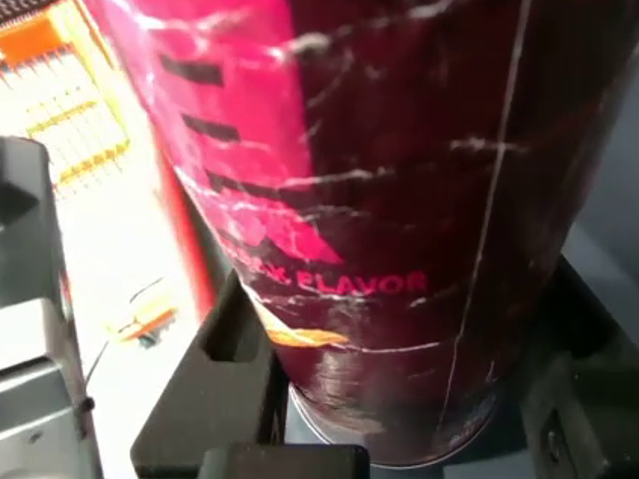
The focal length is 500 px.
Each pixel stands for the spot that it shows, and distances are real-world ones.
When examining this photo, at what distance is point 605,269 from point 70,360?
35.1 centimetres

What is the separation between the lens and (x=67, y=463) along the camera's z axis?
13.11 inches

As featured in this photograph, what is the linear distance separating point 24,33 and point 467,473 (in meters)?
0.727

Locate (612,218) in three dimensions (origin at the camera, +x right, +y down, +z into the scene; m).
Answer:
(0.121, -0.009, 0.193)

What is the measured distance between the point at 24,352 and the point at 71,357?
0.095 feet

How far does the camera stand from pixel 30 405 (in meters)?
0.351

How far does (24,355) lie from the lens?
35.7cm

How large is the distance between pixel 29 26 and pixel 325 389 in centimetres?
72.2

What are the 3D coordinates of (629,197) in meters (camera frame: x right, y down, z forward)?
(0.132, -0.018, 0.198)

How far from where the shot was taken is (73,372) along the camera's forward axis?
1.201 feet

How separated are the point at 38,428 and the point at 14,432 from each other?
0.047 ft

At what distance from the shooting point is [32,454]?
0.336 meters

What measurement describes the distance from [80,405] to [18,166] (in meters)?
0.236

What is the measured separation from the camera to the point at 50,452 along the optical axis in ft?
1.106

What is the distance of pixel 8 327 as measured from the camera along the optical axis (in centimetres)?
37.0

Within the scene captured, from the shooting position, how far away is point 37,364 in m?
0.358

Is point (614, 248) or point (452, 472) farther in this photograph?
point (614, 248)

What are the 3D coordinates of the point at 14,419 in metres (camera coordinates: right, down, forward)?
(-0.202, 0.120, 0.349)

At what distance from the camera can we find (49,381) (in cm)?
35.5
